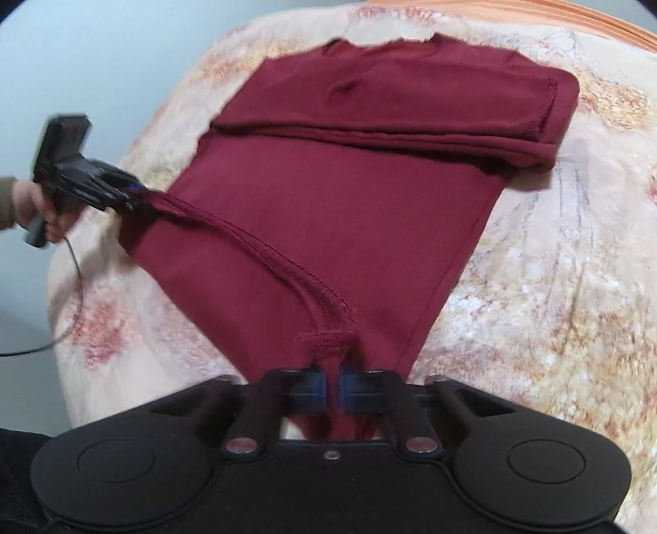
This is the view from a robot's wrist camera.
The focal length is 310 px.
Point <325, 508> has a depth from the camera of 40 mm.
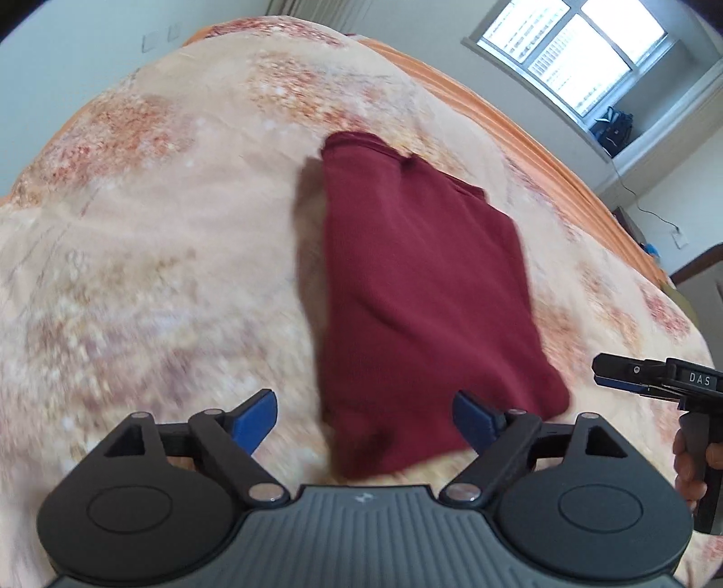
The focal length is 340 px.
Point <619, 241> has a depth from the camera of 1179 mm.
